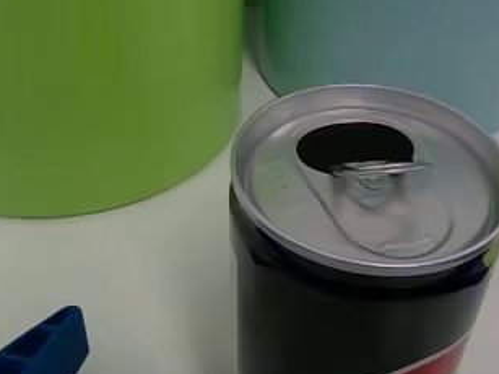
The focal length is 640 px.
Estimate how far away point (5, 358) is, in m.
0.133
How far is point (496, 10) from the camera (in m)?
0.262
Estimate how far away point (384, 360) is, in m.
0.112
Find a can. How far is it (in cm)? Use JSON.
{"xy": [364, 257], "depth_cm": 10.0}
